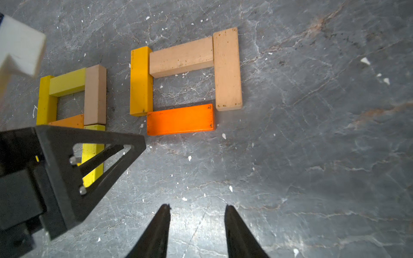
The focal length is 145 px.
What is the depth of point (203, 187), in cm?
17.6
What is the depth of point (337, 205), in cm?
13.7
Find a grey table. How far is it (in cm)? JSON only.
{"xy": [313, 156], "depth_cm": 14.7}
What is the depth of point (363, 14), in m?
0.148
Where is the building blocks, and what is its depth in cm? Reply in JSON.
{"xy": [181, 57], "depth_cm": 18.8}
